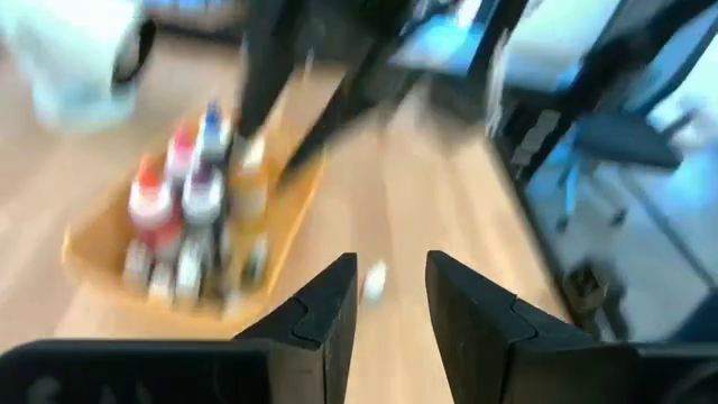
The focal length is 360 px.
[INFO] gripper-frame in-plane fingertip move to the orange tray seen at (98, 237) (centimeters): left by 20.6 / down by 5.7
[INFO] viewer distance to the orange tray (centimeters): 26.6
